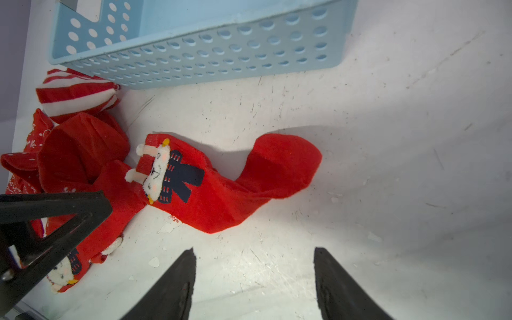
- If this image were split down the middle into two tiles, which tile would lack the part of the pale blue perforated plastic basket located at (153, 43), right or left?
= right
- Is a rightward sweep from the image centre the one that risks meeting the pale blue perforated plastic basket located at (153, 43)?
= no
